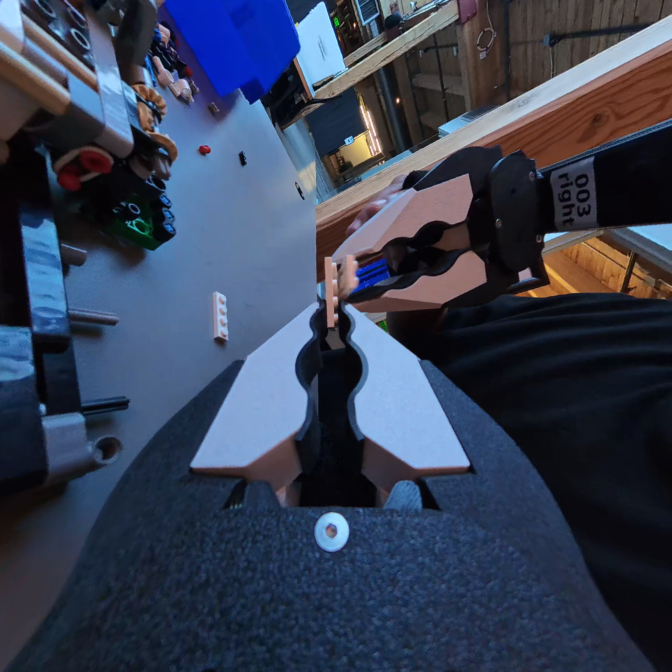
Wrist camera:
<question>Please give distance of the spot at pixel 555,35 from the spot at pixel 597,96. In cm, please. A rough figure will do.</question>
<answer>About 432 cm.</answer>
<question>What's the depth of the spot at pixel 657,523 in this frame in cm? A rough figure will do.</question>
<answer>About 17 cm.</answer>
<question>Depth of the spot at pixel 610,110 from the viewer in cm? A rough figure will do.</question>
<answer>About 66 cm.</answer>
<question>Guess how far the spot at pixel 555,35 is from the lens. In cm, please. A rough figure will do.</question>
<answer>About 322 cm.</answer>
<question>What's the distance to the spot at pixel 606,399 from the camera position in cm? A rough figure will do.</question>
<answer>About 23 cm.</answer>
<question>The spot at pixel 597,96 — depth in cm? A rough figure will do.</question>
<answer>About 64 cm.</answer>
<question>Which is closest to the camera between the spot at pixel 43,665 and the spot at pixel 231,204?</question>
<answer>The spot at pixel 43,665.</answer>
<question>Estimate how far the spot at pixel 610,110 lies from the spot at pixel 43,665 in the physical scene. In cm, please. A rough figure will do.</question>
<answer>About 108 cm.</answer>
